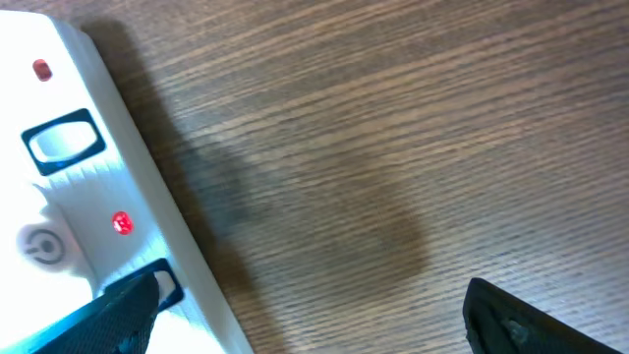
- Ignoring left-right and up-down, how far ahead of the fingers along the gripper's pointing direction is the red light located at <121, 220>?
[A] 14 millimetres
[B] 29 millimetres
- A
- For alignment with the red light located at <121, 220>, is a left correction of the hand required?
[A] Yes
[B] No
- A
